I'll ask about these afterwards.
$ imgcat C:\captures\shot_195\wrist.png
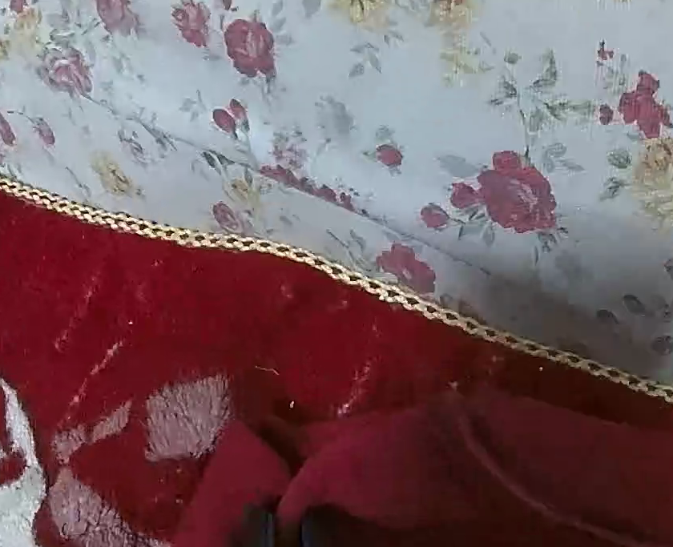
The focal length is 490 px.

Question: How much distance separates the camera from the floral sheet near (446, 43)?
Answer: 13 centimeters

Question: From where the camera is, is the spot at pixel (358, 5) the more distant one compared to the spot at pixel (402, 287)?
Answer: nope

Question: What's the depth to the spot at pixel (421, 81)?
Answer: 14 centimeters

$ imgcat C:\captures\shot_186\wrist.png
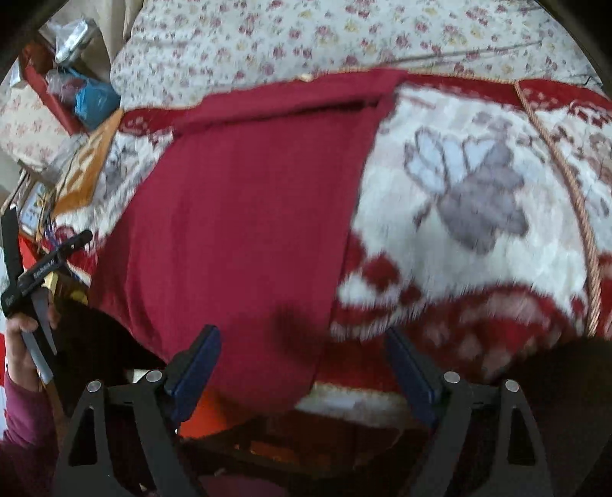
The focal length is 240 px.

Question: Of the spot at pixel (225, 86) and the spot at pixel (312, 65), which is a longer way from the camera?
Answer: the spot at pixel (225, 86)

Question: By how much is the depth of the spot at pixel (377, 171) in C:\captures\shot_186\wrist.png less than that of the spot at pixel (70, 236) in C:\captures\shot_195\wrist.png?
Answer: 4 centimeters

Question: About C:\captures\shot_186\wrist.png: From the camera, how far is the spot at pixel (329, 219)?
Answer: 18 centimeters

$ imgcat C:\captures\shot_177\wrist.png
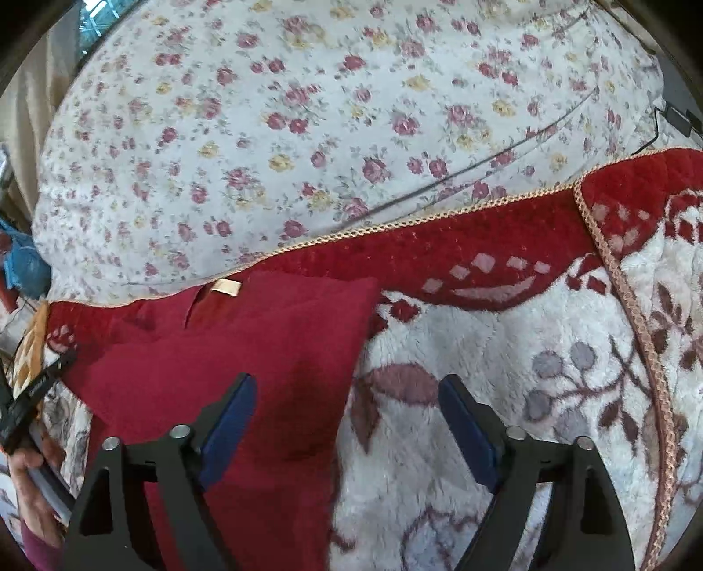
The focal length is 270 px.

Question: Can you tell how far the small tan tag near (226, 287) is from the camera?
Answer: 30 centimeters

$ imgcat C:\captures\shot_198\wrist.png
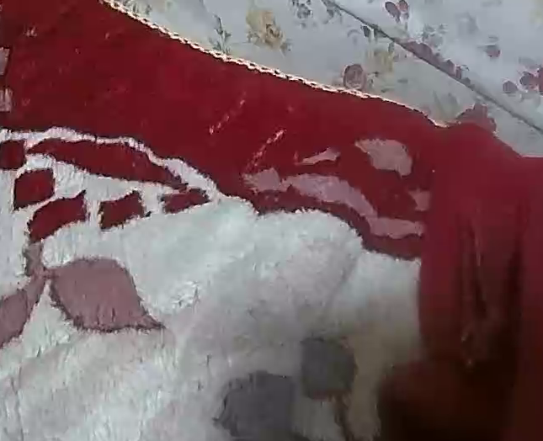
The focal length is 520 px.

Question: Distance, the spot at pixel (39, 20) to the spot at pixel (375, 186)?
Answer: 22 centimeters

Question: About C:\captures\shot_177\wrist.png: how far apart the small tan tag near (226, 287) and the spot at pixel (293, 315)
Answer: 12 centimeters

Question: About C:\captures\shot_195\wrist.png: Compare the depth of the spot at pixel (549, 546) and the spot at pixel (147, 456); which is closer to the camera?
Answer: the spot at pixel (549, 546)

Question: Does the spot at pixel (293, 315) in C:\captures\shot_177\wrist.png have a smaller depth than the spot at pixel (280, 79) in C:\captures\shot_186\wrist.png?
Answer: yep

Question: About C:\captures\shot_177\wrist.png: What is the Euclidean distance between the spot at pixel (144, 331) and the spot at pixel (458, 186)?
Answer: 43 centimeters

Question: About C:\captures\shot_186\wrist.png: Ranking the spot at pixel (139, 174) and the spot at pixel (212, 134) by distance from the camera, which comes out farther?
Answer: the spot at pixel (139, 174)

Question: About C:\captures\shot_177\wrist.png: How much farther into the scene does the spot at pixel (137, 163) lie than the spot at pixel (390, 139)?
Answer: 4 centimeters

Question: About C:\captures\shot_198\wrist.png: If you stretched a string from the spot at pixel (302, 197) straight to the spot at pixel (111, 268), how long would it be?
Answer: 8 centimeters

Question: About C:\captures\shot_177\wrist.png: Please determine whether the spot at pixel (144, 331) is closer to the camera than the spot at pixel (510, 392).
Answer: nope

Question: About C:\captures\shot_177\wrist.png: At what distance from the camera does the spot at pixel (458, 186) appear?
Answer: 27 centimeters

